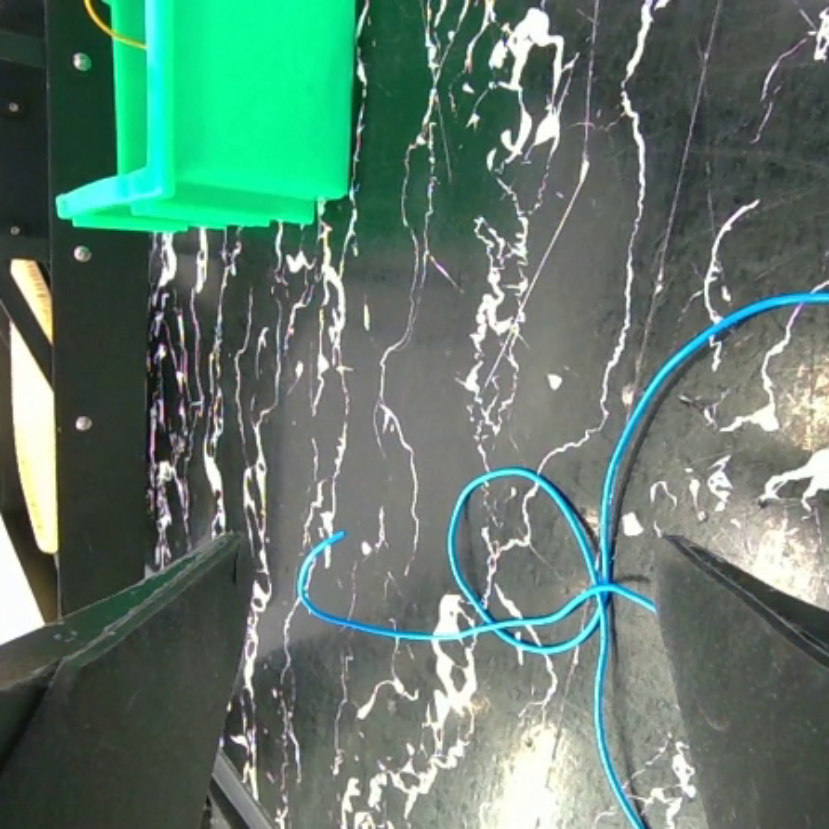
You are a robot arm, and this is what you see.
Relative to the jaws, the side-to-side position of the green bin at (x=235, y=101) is 74 mm to the left.
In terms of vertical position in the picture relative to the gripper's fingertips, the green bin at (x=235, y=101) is further up.
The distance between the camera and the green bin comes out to 247 mm.
